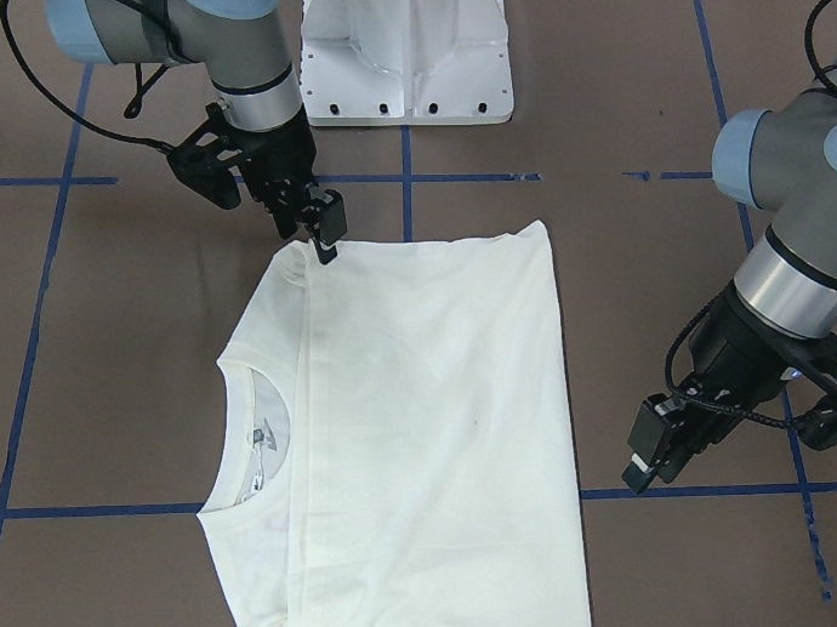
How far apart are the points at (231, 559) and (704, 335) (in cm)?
48.6
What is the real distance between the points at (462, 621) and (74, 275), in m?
0.567
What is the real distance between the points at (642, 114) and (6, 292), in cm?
77.8
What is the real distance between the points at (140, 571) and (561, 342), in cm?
48.0
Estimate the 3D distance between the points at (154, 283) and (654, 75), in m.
0.673
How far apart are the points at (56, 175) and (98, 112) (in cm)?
10.2
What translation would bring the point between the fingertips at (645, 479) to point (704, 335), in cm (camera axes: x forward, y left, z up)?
-9.6, -2.1, 11.2
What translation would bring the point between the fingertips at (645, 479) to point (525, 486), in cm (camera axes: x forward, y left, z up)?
14.6, 8.9, -2.3
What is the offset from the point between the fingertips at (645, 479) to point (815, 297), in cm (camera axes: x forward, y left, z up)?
-15.5, -7.5, 13.2
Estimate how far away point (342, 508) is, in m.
0.824
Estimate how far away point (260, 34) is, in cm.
70.3
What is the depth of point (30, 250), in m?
0.933
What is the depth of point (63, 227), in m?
0.951
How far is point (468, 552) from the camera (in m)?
0.802
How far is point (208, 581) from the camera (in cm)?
79.0
